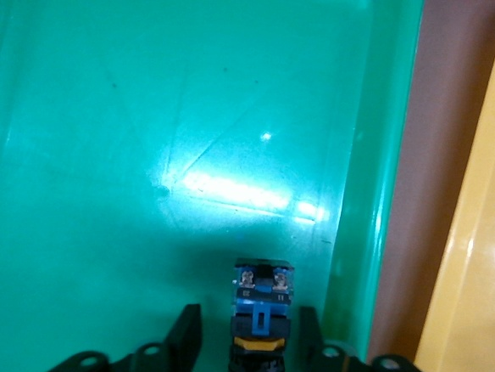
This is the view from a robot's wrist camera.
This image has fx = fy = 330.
* **fingertips → the green tray at pixel (183,136) (mm):** 113
* **the yellow tray at pixel (486,303) left-right offset (mm; positive means right):** 143
